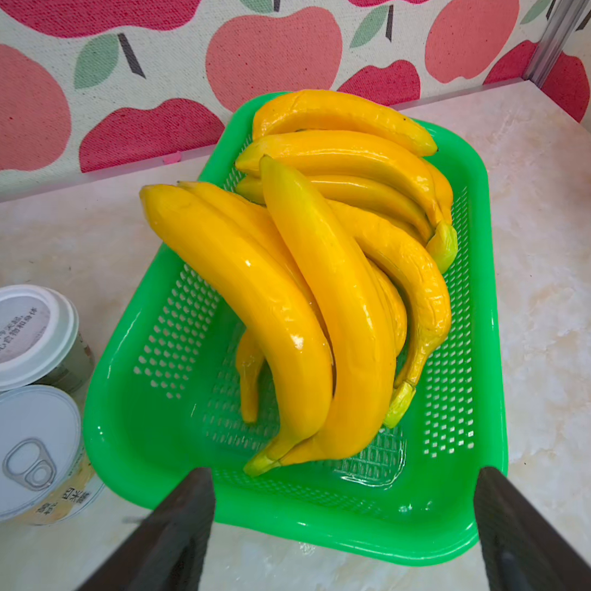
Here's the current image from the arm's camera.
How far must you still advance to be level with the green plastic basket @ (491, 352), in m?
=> 0.157
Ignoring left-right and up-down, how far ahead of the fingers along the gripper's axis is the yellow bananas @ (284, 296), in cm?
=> 10.7
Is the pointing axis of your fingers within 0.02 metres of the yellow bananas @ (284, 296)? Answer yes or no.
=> No.
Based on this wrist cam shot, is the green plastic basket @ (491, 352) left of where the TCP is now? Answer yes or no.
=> No.
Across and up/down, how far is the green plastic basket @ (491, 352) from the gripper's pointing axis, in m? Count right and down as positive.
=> (0.106, 0.082)
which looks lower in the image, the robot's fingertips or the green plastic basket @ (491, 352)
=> The robot's fingertips.
